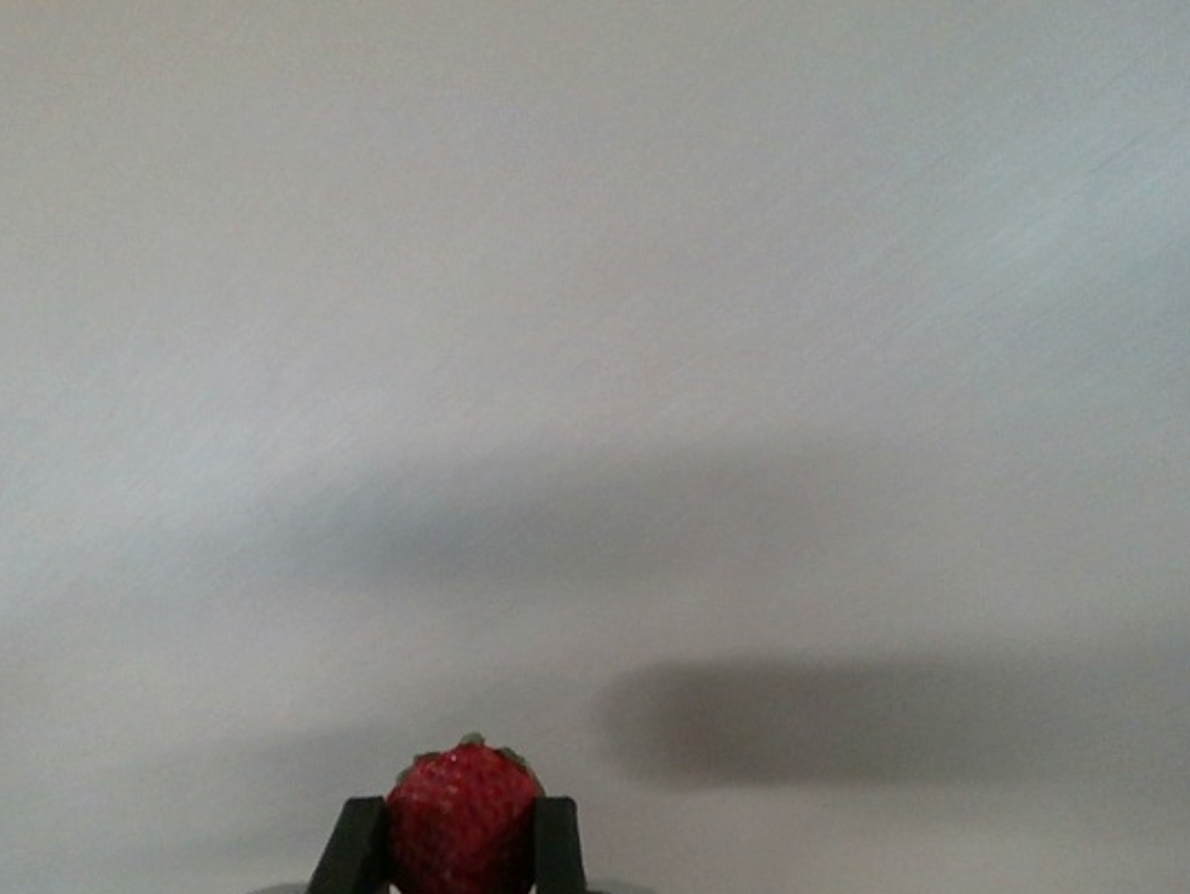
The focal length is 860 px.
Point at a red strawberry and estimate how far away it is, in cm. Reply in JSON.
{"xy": [463, 802], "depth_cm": 14.7}
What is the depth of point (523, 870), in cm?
14.8
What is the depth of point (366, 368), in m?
0.212
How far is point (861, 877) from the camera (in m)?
0.194
